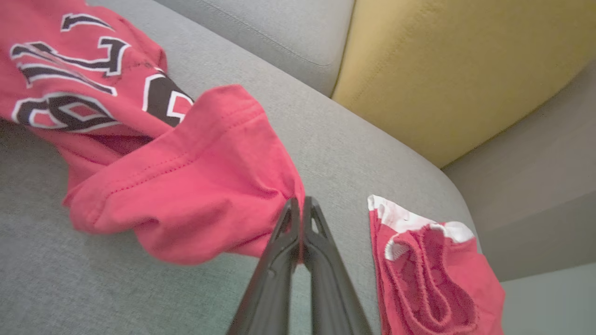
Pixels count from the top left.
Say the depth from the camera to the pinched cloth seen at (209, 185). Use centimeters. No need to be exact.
11 cm
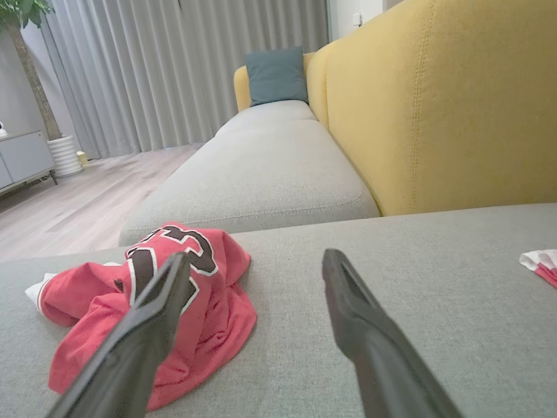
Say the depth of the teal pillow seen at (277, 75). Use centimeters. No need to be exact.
268 cm
